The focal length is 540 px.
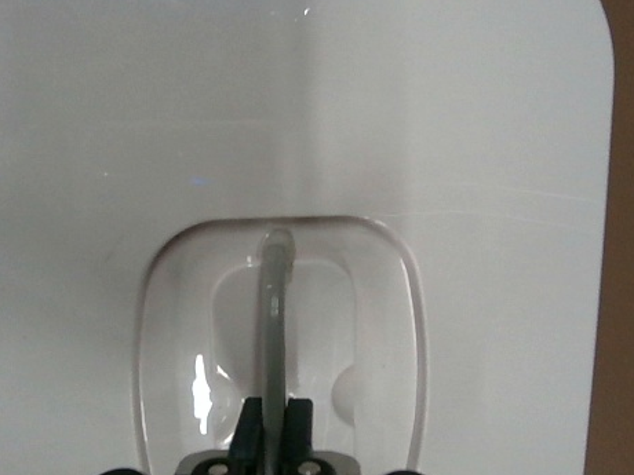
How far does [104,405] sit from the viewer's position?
0.19 m

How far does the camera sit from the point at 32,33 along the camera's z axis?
17.3 cm

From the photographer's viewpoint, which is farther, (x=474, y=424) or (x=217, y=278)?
(x=474, y=424)

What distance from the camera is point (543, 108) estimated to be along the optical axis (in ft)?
0.65

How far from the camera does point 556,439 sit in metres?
0.24

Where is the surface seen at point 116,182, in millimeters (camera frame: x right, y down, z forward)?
(-67, -18, 178)

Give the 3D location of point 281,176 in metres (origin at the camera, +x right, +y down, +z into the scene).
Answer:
(-0.012, -0.021, 0.184)

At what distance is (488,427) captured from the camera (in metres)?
0.22

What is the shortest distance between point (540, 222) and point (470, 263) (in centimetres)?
3.5

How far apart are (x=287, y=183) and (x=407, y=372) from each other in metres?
0.09

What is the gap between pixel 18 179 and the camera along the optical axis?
17.5cm

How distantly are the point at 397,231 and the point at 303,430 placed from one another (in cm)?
8.3

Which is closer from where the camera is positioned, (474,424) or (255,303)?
(255,303)

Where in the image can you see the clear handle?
[274,310]

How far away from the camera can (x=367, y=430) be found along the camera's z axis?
202 mm

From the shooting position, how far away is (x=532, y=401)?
0.760ft

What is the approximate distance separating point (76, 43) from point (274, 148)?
72 mm

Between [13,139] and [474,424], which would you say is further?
[474,424]
